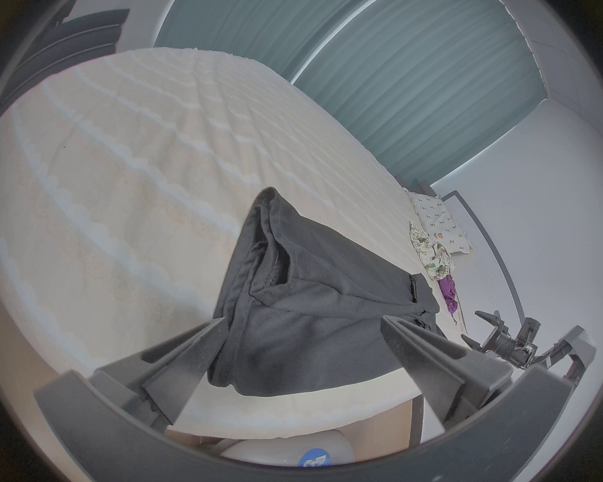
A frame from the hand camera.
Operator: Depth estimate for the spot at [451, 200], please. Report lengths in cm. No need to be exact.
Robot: 130 cm
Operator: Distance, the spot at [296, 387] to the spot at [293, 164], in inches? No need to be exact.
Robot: 13 in
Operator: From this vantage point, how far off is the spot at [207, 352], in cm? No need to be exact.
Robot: 7 cm
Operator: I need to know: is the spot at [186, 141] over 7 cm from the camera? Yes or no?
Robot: yes
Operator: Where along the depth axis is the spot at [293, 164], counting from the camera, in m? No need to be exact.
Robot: 0.29 m
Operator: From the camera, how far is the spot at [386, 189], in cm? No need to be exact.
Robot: 80 cm
